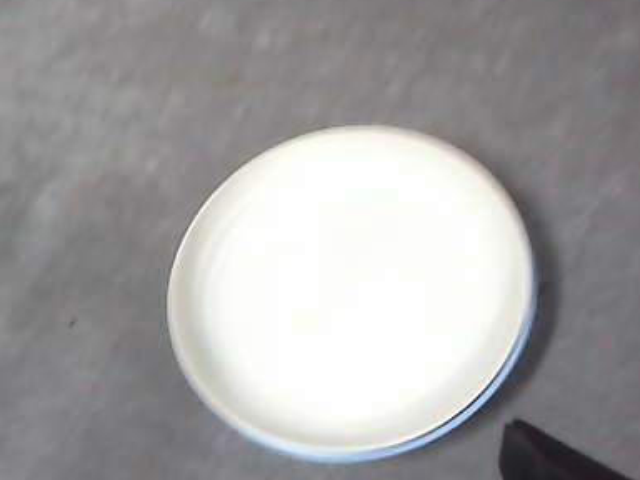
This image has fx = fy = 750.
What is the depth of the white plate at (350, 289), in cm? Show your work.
Physical span ≈ 21.0 cm
Edge pixels: (169, 293), (534, 293)
Span in the image = 534 − 169 = 365 px
Depth = focal length × physical span ÷ span in the image = 750 × 21.0 ÷ 365 = 43.2 cm
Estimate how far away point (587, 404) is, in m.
0.38
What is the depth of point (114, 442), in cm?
45.8
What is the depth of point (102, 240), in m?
0.54
